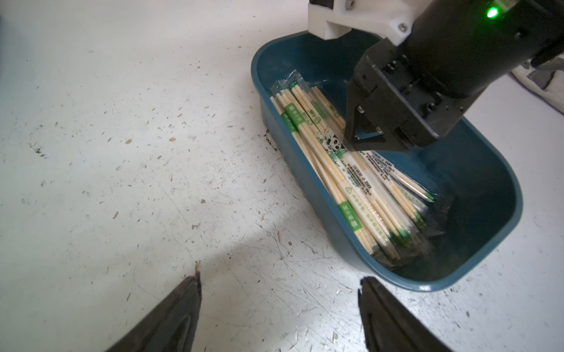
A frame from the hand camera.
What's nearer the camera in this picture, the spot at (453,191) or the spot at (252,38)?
Between the spot at (453,191) and the spot at (252,38), the lens is nearest to the spot at (453,191).

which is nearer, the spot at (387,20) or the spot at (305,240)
The nearer to the camera, of the spot at (387,20) and the spot at (305,240), is the spot at (387,20).

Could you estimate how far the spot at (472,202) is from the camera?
In camera coordinates, the spot at (472,202) has a depth of 19.2 centimetres.

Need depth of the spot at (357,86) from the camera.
From where the picture was taken, the spot at (357,86) is about 15.1 centimetres away.

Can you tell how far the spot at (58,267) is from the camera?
The distance from the camera to the spot at (58,267) comes out to 16.3 centimetres.

